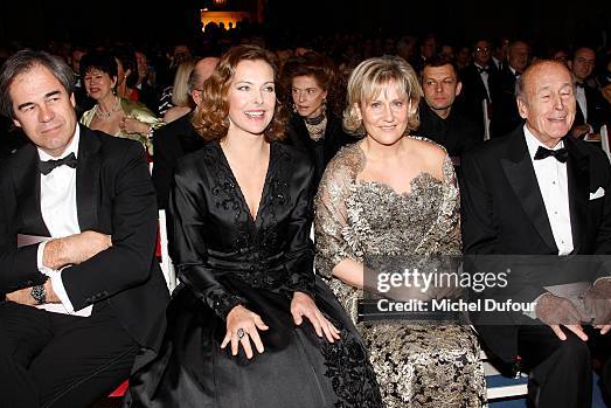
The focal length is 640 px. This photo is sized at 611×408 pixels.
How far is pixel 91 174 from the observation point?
277cm

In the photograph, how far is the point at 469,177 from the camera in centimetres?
305

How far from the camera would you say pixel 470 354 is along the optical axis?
8.55 feet

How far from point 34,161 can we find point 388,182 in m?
1.59

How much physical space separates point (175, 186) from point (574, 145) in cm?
188

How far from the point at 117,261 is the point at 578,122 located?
17.7ft

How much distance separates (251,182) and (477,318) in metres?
1.18

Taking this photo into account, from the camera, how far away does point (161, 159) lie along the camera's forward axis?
4096 mm

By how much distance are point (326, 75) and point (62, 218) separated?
8.17 ft

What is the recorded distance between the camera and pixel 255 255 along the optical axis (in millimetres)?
2838

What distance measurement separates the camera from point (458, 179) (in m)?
3.25

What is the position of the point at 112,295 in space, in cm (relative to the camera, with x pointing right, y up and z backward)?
(-81, -38, -269)

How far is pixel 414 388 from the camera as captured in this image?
2575mm

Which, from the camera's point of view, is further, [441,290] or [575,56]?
[575,56]

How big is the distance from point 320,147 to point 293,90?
463 mm

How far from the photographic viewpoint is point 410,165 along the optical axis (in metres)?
3.08

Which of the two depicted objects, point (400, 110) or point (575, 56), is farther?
point (575, 56)

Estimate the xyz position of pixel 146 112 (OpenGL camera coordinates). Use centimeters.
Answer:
(-130, 75, -526)

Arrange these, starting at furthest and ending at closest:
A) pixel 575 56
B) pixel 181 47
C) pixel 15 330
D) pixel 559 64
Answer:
pixel 181 47 → pixel 575 56 → pixel 559 64 → pixel 15 330

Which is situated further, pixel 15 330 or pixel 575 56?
pixel 575 56

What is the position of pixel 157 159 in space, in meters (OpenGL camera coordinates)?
(-0.95, 0.28, -4.12)

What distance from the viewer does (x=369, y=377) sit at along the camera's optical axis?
2.50m

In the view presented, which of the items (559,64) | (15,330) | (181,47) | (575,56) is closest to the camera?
(15,330)
